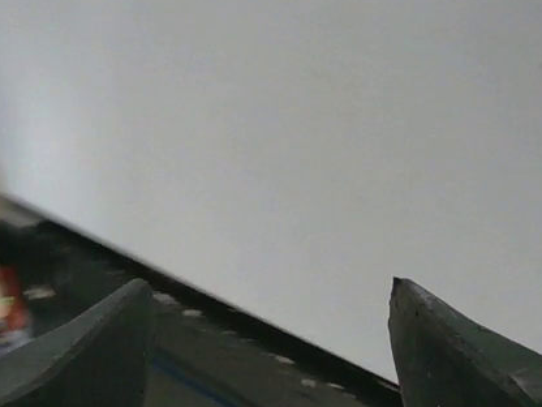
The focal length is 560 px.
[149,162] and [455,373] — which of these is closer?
[455,373]

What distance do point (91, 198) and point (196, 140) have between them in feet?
0.378

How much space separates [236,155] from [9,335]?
328mm

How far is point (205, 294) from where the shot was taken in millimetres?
383

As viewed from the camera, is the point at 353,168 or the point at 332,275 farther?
the point at 332,275

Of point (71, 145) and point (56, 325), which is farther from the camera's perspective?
point (56, 325)

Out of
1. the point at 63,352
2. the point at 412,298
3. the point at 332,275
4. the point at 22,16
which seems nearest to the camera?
the point at 63,352

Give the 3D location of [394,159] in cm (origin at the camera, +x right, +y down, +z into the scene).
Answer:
(6.3, -2.2, 28.8)

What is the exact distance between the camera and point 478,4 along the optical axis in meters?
0.250

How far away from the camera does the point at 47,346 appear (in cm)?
9.5

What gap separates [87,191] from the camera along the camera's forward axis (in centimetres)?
42.0

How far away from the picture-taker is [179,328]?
40.1cm

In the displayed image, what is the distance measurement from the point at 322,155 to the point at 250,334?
134mm

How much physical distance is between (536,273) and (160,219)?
23.7cm

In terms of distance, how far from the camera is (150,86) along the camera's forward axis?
1.189ft

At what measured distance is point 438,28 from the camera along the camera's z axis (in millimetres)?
262

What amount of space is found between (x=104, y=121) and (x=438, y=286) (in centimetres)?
24.7

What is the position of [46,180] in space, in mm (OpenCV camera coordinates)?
(-178, -18, 443)

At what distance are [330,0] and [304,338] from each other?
19.6cm

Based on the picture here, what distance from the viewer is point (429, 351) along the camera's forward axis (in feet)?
0.357

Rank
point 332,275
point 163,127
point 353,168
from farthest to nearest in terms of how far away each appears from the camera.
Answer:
point 163,127, point 332,275, point 353,168

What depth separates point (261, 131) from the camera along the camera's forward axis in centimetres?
32.6

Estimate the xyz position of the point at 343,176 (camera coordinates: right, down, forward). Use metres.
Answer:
(0.039, -0.014, 0.306)
